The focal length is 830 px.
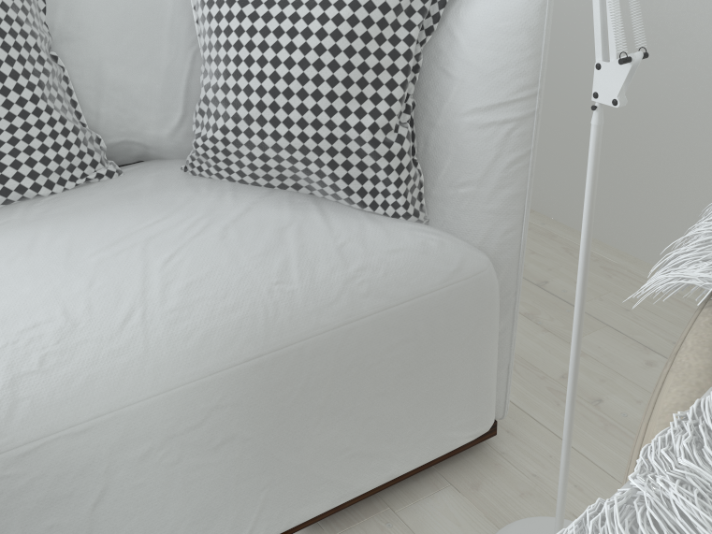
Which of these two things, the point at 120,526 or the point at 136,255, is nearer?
the point at 120,526

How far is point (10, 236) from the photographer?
1.15m

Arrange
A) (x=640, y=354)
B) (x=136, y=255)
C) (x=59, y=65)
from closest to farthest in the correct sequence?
(x=136, y=255), (x=59, y=65), (x=640, y=354)

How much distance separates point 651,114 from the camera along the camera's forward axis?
1.83m

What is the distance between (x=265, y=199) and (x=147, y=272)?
257 mm

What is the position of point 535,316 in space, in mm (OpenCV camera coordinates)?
(380, 105, 1781)

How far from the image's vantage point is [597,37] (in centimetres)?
83

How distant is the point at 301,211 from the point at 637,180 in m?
1.00

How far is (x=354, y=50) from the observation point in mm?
1166

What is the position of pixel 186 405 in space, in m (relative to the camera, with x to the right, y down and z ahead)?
(-0.21, 0.17, 1.01)

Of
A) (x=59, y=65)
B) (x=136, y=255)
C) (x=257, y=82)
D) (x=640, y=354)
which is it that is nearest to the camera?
(x=136, y=255)

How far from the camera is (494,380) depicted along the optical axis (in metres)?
1.32

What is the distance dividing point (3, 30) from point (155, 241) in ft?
1.37

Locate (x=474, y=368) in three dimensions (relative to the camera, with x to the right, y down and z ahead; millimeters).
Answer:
(181, 155, 1278)

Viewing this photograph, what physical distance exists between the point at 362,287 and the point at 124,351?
329 mm

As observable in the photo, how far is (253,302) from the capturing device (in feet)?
3.51

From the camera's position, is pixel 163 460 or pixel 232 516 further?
pixel 232 516

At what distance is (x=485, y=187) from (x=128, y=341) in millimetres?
560

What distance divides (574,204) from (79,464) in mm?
1499

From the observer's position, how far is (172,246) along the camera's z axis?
1.12 meters

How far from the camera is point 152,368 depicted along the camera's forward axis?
0.99 metres

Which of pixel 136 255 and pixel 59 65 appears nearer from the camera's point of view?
pixel 136 255

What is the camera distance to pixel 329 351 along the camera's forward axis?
1103 millimetres
